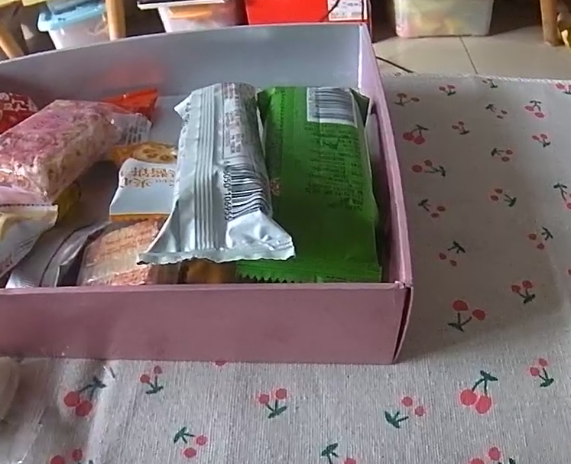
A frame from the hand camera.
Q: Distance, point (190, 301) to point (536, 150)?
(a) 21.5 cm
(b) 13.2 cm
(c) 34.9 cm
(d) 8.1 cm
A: (a) 21.5 cm
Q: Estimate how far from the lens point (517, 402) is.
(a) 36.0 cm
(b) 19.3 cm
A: (b) 19.3 cm
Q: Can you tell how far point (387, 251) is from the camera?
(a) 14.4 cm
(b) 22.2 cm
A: (b) 22.2 cm
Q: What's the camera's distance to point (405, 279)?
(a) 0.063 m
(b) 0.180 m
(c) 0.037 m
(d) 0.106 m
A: (b) 0.180 m
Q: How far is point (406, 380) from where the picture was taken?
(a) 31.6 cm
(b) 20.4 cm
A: (b) 20.4 cm
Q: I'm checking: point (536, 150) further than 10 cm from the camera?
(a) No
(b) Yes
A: (b) Yes
